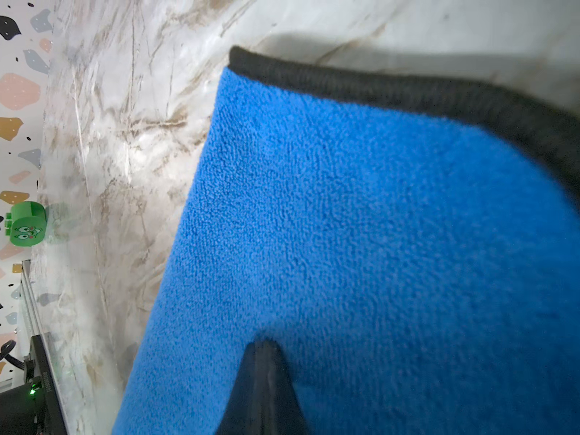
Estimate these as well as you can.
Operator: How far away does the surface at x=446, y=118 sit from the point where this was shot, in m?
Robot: About 0.069 m from the camera.
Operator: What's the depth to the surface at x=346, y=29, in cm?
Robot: 8.5 cm.
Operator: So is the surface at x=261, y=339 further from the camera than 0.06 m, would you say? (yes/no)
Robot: Yes
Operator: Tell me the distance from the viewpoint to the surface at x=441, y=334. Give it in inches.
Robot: I'd say 2.7 in.
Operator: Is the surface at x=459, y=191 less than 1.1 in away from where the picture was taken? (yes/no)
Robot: No
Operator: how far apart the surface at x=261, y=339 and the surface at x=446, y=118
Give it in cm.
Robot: About 9.0 cm apart.
